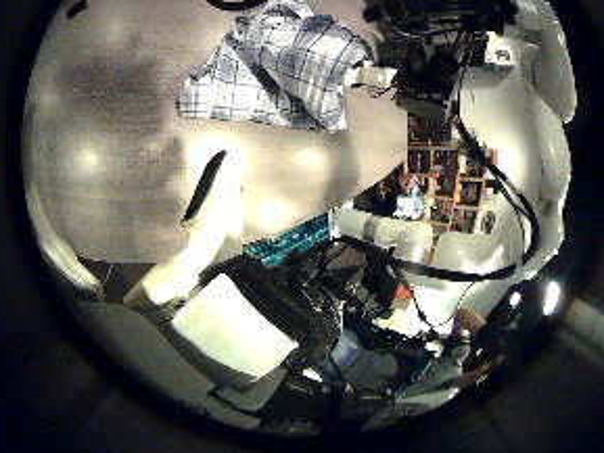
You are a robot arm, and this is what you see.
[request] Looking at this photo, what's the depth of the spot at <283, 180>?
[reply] The spot at <283, 180> sits about 29 centimeters away.
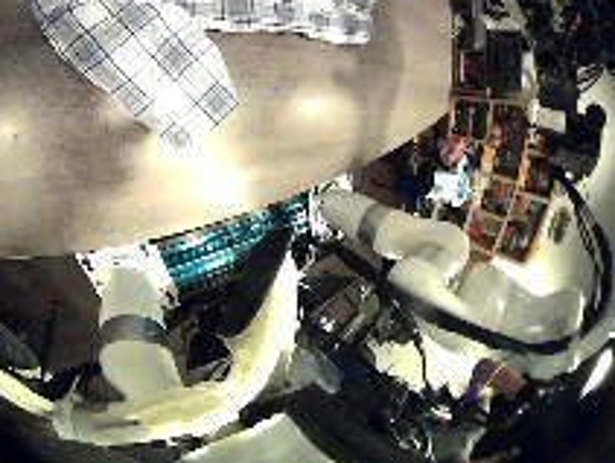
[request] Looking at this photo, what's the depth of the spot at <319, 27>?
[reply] The spot at <319, 27> sits about 20 centimeters away.
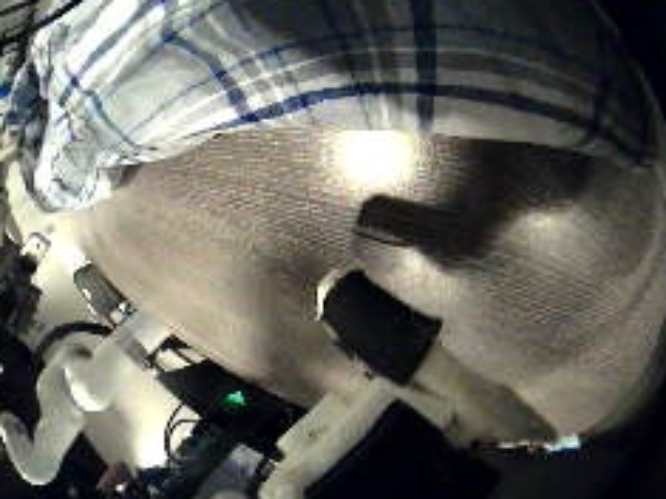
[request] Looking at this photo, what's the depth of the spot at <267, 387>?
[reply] The spot at <267, 387> sits about 22 centimeters away.
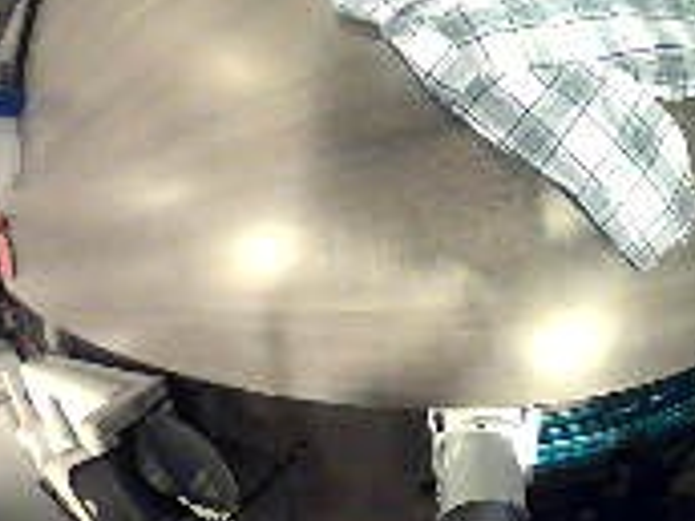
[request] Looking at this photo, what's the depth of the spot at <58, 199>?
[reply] The spot at <58, 199> sits about 40 centimeters away.
